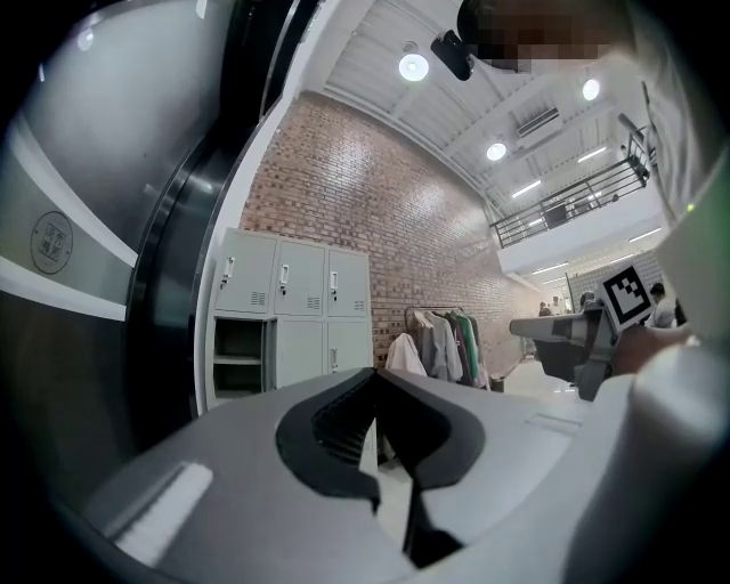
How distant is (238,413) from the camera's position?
0.050 meters

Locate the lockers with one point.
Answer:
[290,305]

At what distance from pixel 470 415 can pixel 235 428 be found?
0.279ft

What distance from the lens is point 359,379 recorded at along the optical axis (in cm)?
9.3

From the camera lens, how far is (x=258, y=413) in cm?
5.3

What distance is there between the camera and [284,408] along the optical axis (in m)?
0.058

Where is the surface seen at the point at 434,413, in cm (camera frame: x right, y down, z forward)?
(2.9, 5.1, 5.8)

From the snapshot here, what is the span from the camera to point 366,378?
0.095m

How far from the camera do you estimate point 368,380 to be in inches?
3.81

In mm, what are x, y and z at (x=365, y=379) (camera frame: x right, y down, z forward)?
(2, 55, 95)

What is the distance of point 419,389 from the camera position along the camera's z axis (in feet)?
0.243

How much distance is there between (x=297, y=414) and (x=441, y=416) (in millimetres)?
56

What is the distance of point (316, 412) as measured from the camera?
60mm
